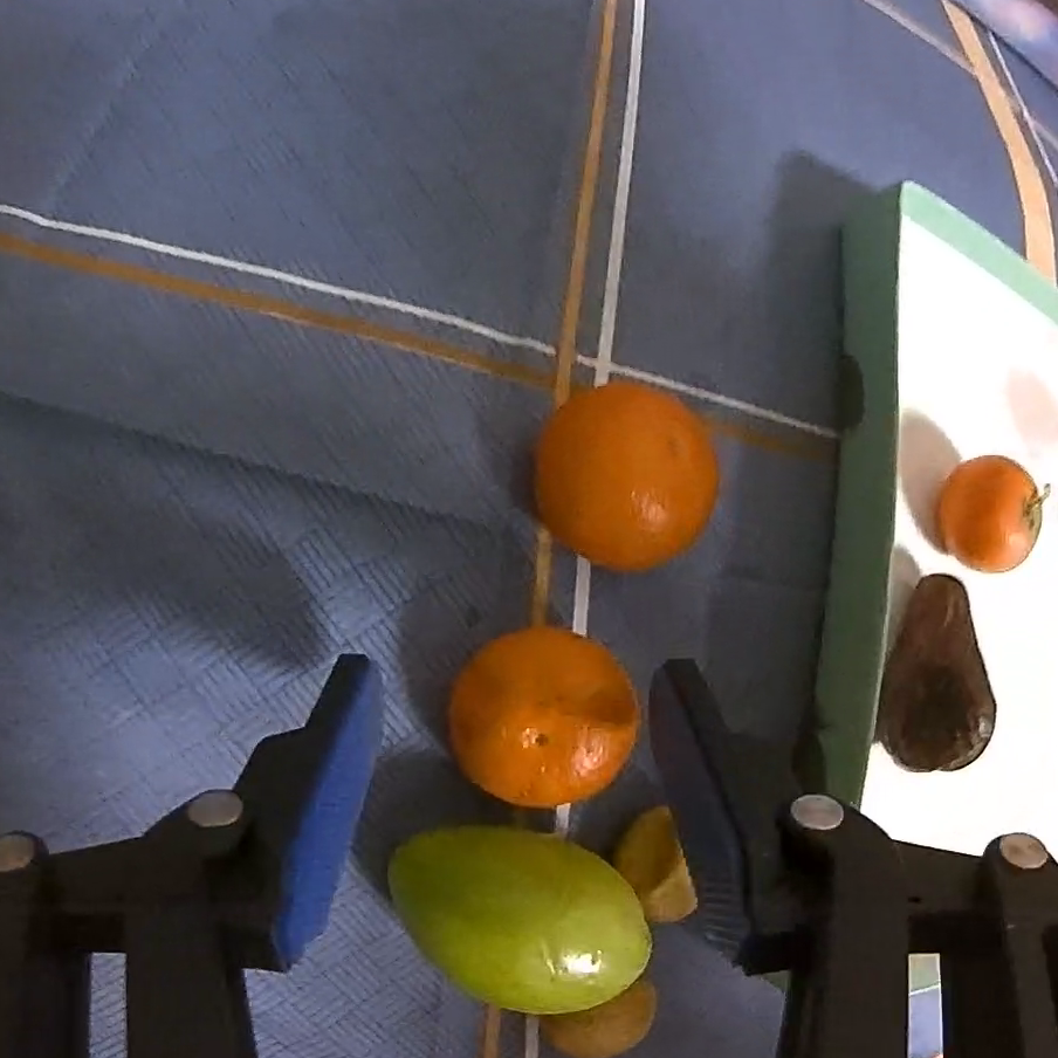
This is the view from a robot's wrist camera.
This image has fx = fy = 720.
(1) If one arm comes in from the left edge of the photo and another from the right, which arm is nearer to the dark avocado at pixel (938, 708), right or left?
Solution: right
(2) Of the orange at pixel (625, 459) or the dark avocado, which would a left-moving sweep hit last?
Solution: the orange
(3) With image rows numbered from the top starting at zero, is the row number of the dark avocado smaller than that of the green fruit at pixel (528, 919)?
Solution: yes
